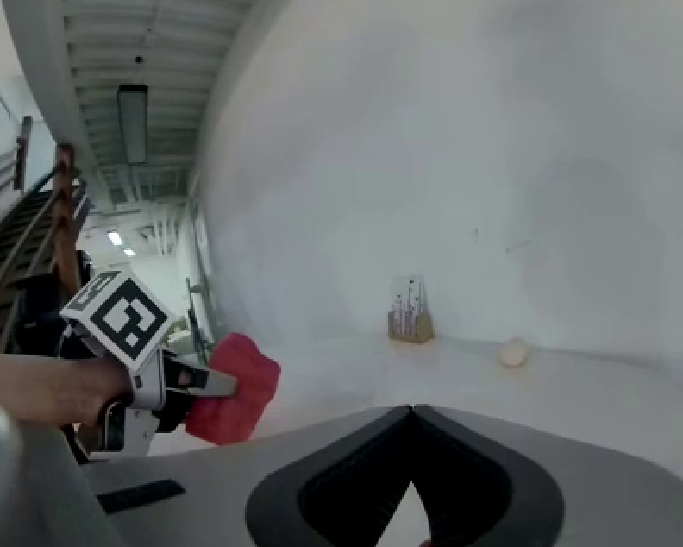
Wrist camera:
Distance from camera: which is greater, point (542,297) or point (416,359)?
Point (416,359)
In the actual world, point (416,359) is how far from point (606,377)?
316 mm
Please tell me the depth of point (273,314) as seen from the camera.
1274 mm
